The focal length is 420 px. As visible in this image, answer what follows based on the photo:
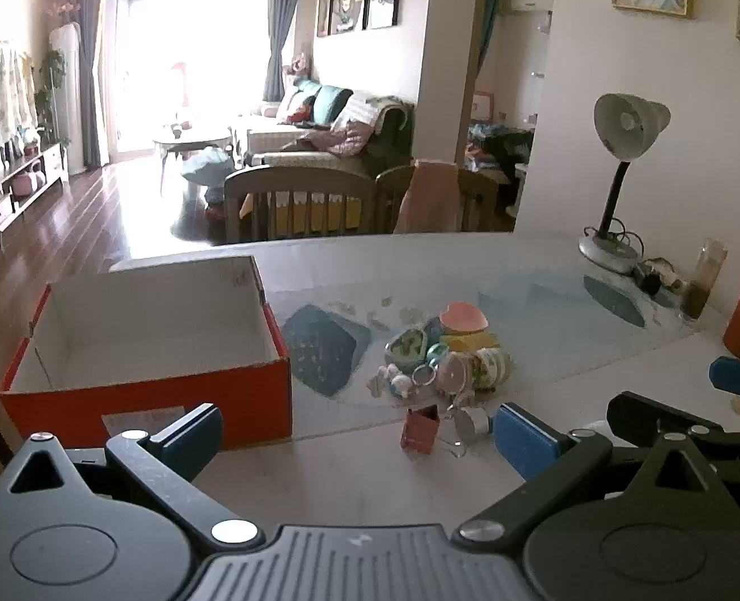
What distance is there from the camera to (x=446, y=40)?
6.713ft

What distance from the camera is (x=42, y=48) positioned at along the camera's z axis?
2771mm

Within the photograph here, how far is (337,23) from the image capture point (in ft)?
10.689

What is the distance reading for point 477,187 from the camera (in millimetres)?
1384

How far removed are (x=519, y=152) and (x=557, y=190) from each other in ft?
8.316

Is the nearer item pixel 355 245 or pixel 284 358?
pixel 284 358

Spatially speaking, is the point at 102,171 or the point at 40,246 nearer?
the point at 40,246

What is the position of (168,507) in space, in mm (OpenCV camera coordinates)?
(-37, 38, 65)

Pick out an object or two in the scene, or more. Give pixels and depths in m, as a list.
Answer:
- small red box [420, 427]: 0.401 m
- table [353, 488]: 0.373 m
- open red cardboard box [149, 388]: 0.316 m
- desk lamp [619, 179]: 0.863 m
- pink heart-shaped box [464, 317]: 0.605 m

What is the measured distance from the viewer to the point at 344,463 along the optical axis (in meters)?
0.397

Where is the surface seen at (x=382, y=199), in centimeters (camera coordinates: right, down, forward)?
(3.9, -31.3, 128.0)

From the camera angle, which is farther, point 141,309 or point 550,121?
point 550,121

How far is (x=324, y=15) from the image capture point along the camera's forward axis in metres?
3.587

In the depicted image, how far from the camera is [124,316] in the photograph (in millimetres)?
489

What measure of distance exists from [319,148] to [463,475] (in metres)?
2.147

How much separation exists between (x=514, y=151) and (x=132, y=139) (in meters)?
4.220

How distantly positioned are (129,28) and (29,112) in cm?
158.3

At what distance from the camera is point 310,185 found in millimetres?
1224
